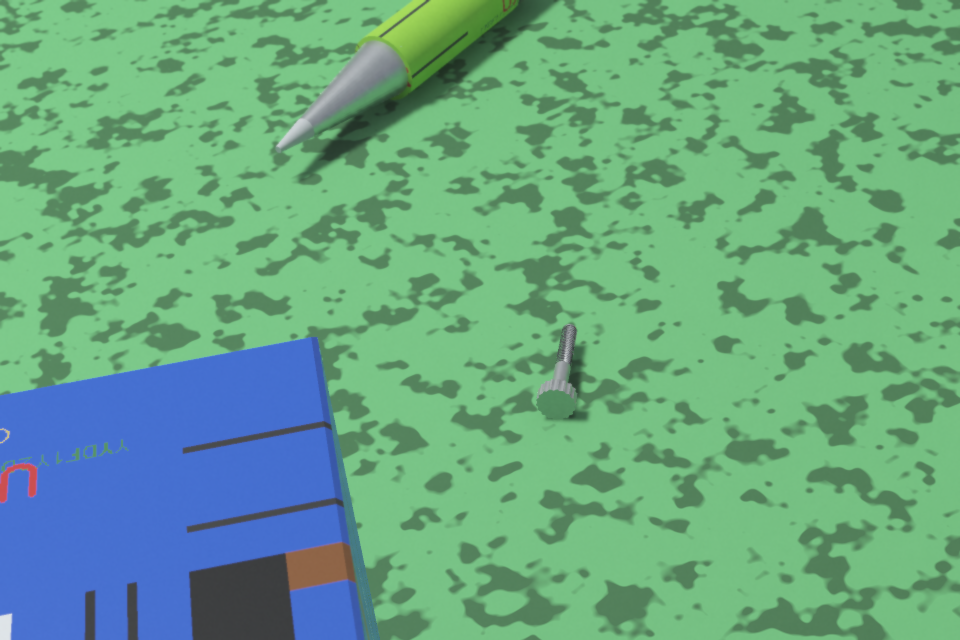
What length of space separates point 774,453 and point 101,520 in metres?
0.14

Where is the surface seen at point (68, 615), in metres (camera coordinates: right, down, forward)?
(-0.046, 0.033, 0.200)

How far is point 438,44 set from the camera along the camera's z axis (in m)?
0.42

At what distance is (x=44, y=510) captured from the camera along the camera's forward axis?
8.43 inches

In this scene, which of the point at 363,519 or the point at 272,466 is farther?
the point at 363,519

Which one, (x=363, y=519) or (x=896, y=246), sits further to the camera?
(x=896, y=246)

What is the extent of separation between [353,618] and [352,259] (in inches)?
7.16

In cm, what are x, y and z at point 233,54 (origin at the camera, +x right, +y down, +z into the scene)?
(-6.1, -6.6, 44.6)

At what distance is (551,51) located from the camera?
43.0cm

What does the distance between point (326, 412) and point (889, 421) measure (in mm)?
129

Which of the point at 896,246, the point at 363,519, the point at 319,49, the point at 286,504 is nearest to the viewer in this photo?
the point at 286,504

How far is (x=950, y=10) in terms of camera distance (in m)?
0.42

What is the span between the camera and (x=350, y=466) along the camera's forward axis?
1.051ft

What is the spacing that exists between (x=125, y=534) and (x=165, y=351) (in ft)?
0.48

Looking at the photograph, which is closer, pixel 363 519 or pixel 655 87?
pixel 363 519

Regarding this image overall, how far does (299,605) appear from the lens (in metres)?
0.20

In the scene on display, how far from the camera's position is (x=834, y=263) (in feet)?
1.16

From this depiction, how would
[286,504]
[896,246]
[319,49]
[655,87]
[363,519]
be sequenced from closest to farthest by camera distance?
[286,504], [363,519], [896,246], [655,87], [319,49]

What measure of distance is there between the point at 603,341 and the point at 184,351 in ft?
0.27

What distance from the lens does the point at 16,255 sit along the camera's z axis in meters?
0.39

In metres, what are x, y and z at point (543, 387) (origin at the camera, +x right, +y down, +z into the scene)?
(0.011, 0.012, 0.322)

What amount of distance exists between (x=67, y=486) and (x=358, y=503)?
3.94 inches

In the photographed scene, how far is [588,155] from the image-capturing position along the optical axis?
392 millimetres
